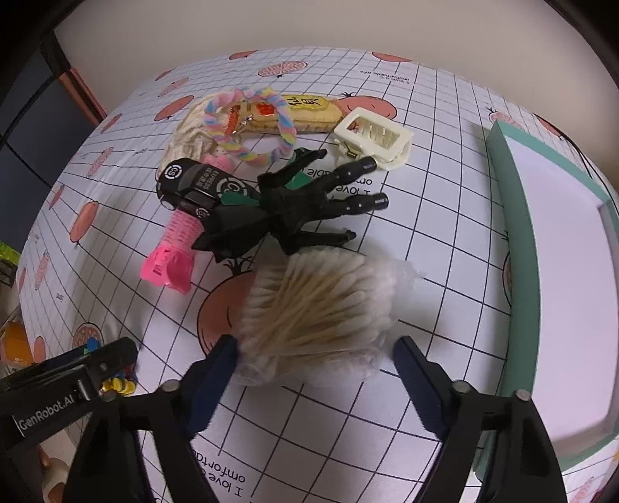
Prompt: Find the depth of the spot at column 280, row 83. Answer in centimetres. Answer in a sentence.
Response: The depth of the spot at column 280, row 83 is 23.1 centimetres.

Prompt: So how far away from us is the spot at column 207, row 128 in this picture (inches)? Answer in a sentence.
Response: Along the camera's viewing axis, the spot at column 207, row 128 is 5.3 inches out.

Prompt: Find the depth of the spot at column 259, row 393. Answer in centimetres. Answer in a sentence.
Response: The z-distance from the camera to the spot at column 259, row 393 is 11.8 centimetres.

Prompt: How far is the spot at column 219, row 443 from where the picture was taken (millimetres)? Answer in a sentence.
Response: From where the picture was taken, the spot at column 219, row 443 is about 108 millimetres away.

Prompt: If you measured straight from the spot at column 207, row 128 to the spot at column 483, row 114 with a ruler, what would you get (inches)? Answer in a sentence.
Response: Between the spot at column 207, row 128 and the spot at column 483, row 114, the distance is 11.9 inches.

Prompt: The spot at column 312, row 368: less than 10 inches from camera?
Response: yes

